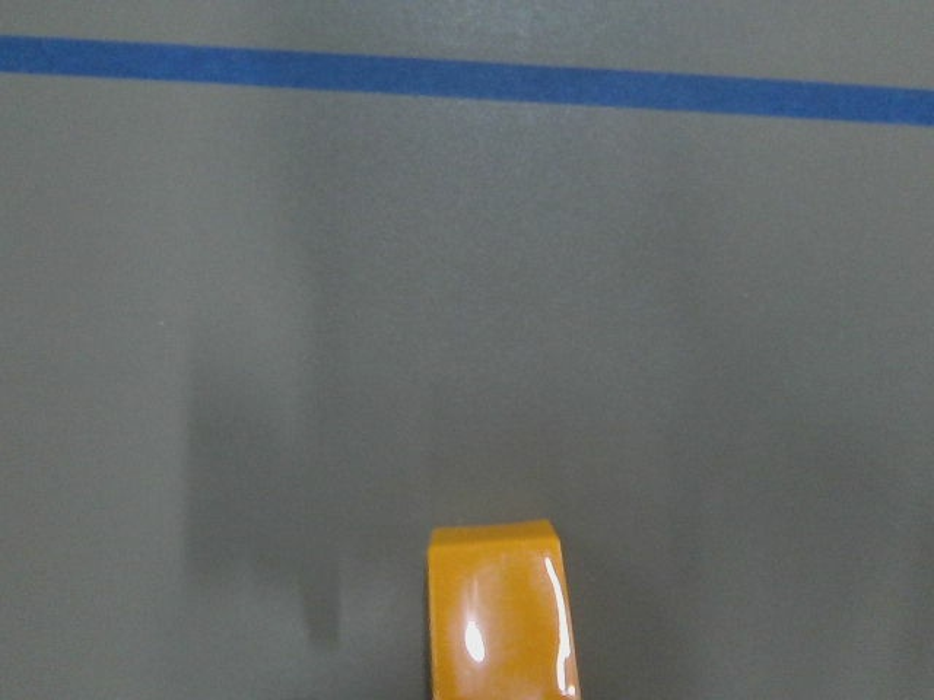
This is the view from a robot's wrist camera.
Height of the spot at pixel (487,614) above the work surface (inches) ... 1.1
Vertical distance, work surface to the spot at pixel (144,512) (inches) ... 0.0
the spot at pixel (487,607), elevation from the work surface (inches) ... 1.1
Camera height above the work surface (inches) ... 7.0
